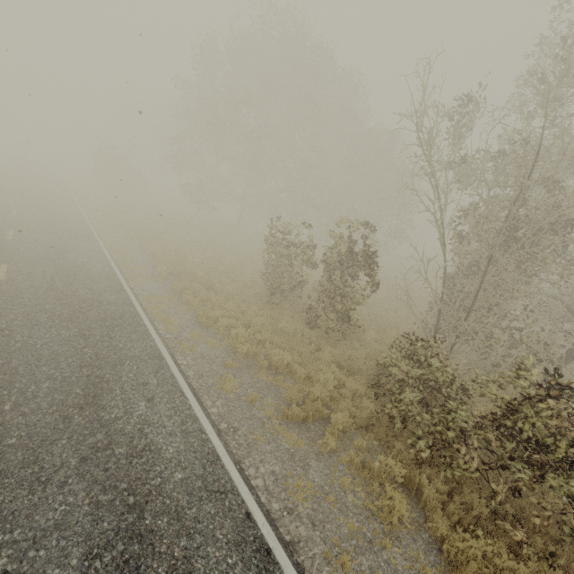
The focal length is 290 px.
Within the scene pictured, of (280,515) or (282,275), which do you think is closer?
(280,515)

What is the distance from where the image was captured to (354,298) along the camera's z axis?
409 inches

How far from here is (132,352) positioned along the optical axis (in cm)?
785

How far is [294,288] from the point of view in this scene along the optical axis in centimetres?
1378

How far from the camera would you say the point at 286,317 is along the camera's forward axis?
12.3 metres

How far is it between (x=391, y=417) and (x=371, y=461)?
160 centimetres

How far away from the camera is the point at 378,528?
5.23 meters

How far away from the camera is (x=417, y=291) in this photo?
22.5 m

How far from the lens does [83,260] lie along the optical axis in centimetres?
1293

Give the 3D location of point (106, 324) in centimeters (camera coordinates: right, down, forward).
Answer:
(-550, 113, 874)

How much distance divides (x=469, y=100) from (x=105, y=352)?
46.9 ft

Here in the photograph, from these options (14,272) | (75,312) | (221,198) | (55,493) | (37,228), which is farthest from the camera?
(221,198)

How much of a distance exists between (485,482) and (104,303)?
39.2 ft

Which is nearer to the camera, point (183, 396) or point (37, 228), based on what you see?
point (183, 396)

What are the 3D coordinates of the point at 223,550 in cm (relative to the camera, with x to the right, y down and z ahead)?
(-92, 384, 419)

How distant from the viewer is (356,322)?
1085 centimetres

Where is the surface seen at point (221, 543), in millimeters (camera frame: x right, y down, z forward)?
(-965, 3812, 4258)

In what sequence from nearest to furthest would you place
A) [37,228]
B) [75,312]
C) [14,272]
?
[75,312] < [14,272] < [37,228]

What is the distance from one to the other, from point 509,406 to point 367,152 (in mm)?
24819

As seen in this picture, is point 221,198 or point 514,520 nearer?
point 514,520

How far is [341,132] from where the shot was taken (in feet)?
91.8

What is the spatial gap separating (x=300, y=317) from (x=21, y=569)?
1076 cm
